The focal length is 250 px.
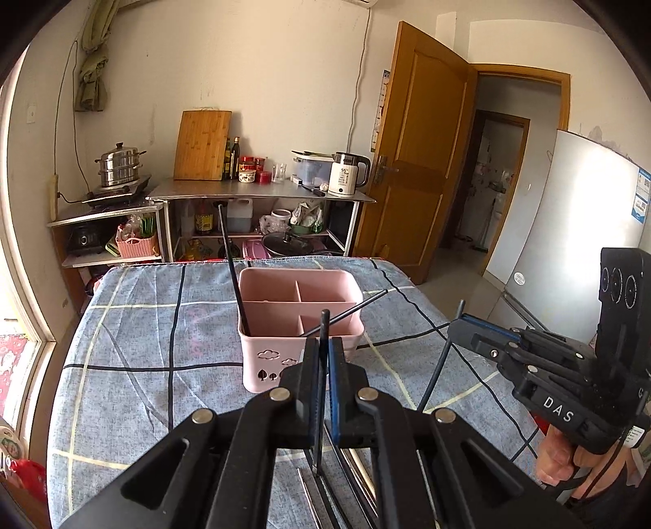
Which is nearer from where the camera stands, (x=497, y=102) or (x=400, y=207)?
(x=400, y=207)

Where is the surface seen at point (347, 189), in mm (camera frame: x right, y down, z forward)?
(135, -471, 1247)

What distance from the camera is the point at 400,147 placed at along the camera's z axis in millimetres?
1307

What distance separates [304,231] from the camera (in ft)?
5.142

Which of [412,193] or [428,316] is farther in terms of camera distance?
[412,193]

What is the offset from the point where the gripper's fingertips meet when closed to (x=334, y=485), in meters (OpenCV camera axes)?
(0.014, 0.194, 0.079)

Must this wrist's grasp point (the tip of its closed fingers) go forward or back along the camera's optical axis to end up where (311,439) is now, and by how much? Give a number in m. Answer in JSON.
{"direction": "back", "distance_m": 0.064}

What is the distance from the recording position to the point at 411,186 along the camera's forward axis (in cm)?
149.2

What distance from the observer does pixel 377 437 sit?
61 millimetres

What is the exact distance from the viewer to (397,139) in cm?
127.2

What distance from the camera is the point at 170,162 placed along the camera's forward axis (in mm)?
1189

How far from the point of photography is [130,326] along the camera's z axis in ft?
1.105

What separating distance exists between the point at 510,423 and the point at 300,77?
70.98 inches

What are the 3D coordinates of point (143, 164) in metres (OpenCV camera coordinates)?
(-1.078, -0.700, 1.114)

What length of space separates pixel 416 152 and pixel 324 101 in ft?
2.217

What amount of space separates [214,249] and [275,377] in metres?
1.409

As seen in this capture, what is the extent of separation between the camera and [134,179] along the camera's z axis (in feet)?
3.068

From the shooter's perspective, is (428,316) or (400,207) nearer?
(428,316)

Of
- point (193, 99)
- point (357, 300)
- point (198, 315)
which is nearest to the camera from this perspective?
point (357, 300)

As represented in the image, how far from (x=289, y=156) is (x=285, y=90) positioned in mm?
447

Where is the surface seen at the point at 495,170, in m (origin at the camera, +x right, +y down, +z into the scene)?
(2.628, -1.657, 2.839)

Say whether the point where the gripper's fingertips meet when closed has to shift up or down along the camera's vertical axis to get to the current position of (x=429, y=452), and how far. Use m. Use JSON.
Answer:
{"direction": "down", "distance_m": 0.020}

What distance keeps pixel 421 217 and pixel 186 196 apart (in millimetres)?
1503

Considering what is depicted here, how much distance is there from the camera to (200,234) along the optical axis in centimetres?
136.4

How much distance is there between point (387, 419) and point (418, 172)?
168.6 centimetres

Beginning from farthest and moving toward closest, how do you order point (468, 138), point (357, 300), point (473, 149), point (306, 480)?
1. point (473, 149)
2. point (468, 138)
3. point (357, 300)
4. point (306, 480)

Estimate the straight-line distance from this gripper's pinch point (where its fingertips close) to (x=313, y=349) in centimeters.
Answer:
2.4
